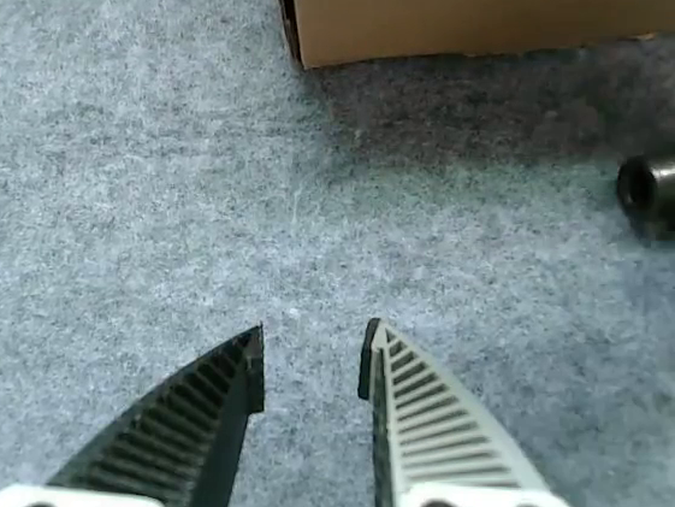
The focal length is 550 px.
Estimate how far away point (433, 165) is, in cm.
15.1
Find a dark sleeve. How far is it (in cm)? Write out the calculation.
Position in the image: (650, 193)
Edge pixels: (645, 155), (645, 237)
Span in pixels = 237 − 155 = 82 px
Actual span ≈ 2.1 cm
Depth = focal length × actual span / span in pixels = 550 × 2.1 / 82 = 14.1 cm
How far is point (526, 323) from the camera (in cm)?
14.4
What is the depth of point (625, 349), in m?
0.142
